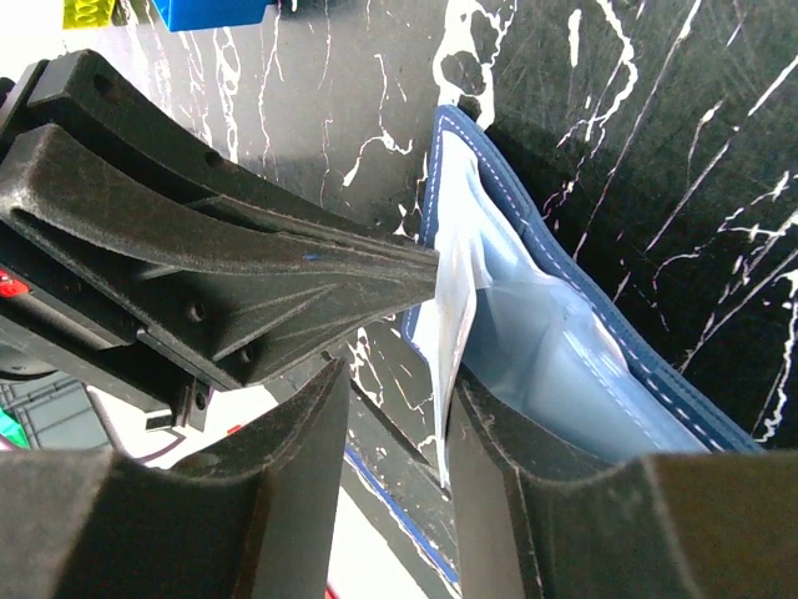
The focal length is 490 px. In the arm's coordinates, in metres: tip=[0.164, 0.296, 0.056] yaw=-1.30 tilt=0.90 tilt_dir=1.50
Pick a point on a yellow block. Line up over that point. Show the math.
Yellow block: pixel (87, 18)
Spot straight below the gripper: (488, 317)
Offset right in the picture ≈ -0.358 m
Offset up in the picture ≈ 0.075 m
Picture right, in the arm's axes = (cos(yaw), sin(yaw)) = (cos(-1.30), sin(-1.30)) = (0.267, -0.964)
Picture up, in the arm's axes = (-sin(yaw), cos(yaw)) = (0.964, 0.267)
Move = offset right * picture right + offset up * picture up = -0.358 * (0.267, -0.964) + 0.075 * (0.964, 0.267) = (-0.023, 0.365) m
New position = tip + move = (0.164, 0.296) + (-0.023, 0.365) = (0.141, 0.661) m
Distance to move = sqrt((-0.023)^2 + 0.365^2) = 0.366 m
Lined up before the move (within 0.02 m)? 0.366 >= 0.02, so no
